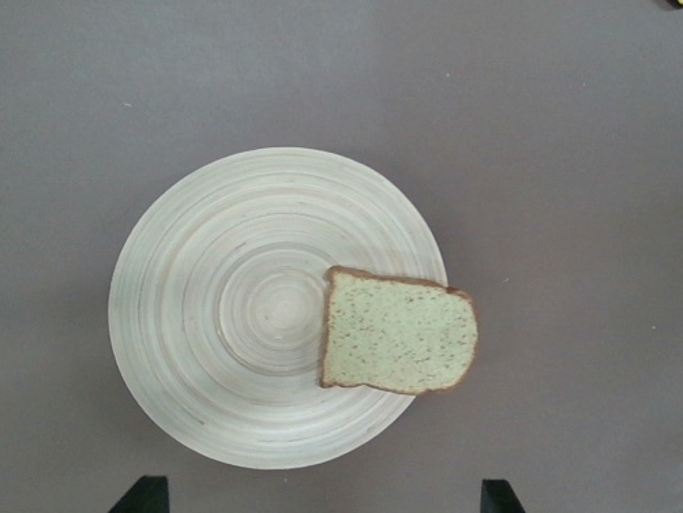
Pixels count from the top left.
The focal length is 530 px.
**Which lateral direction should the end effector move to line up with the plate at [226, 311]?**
left

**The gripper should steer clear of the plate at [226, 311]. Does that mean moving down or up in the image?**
down

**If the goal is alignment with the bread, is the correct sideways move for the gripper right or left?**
right

